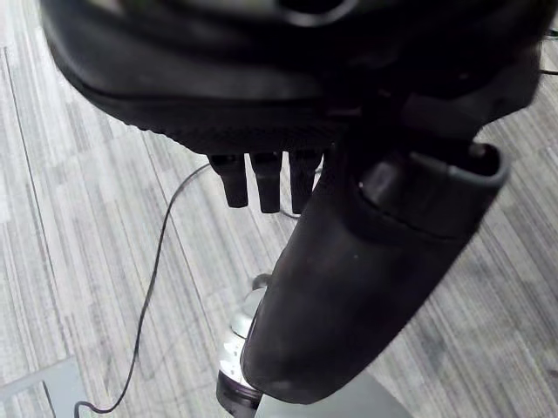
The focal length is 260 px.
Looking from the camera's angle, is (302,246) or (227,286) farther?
(227,286)

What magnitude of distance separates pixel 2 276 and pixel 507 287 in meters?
1.299

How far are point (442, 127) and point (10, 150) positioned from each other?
1142mm

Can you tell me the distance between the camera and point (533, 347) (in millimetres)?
609

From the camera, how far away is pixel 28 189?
74.4cm

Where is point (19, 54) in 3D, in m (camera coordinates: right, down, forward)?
(-0.889, -0.546, 0.837)

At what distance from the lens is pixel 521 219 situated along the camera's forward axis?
0.656 meters

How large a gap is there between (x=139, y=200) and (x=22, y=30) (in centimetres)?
78.5

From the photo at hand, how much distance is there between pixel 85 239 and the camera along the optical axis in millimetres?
703

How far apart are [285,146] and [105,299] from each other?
2.597 feet

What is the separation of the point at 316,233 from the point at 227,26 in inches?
1.75

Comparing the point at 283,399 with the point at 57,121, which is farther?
the point at 57,121

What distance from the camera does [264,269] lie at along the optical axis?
25.75 inches

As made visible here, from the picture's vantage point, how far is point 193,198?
700 mm

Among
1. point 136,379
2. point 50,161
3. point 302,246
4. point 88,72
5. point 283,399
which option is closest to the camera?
point 88,72

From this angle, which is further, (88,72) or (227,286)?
(227,286)

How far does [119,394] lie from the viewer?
0.629 m

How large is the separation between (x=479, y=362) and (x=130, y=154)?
1026 millimetres

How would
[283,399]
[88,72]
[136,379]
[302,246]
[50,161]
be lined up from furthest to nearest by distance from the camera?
[50,161] > [136,379] > [283,399] > [302,246] > [88,72]

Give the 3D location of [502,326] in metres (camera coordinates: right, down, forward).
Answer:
(0.493, 0.246, 0.619)

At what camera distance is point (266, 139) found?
6.7 cm

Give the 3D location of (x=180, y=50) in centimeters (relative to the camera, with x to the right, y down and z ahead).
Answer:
(-1.7, -2.6, 4.1)

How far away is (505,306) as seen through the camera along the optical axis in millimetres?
626
